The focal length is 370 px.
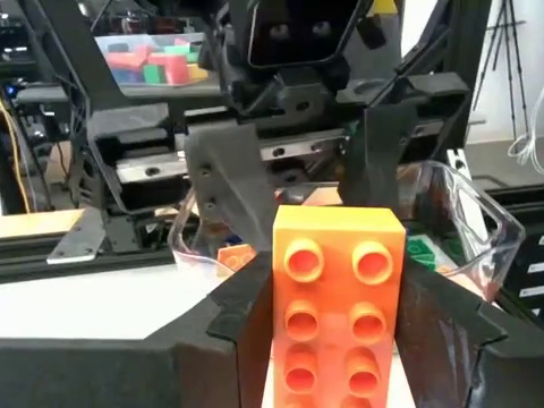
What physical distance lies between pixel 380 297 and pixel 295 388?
1.20 inches

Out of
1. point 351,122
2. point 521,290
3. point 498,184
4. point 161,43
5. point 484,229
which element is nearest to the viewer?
point 351,122

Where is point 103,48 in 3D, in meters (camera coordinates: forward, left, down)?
(0.674, 0.304, -0.282)

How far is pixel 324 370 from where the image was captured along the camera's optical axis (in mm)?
90

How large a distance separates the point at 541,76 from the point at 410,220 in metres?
3.016

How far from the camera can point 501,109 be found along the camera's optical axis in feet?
9.066

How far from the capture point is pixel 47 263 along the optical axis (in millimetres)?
404

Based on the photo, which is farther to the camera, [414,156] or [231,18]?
[414,156]

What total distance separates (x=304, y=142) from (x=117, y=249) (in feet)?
1.002

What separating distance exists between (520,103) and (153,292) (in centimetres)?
321.5

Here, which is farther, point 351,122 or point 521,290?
point 521,290

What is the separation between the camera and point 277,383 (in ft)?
0.301

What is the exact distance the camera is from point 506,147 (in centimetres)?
299.8

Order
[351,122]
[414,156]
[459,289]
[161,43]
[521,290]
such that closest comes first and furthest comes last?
[459,289] → [351,122] → [414,156] → [521,290] → [161,43]

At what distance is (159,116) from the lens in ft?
0.511

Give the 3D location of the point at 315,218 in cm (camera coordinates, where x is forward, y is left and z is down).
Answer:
(9.1, -1.1, 0.4)

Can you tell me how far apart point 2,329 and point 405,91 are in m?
0.387

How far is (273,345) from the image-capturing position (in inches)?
3.55

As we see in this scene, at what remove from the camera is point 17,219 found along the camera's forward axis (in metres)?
0.536

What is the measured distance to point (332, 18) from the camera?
15.4cm

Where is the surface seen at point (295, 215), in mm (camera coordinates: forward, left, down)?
(92, -6, 3)

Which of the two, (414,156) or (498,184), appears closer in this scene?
(414,156)
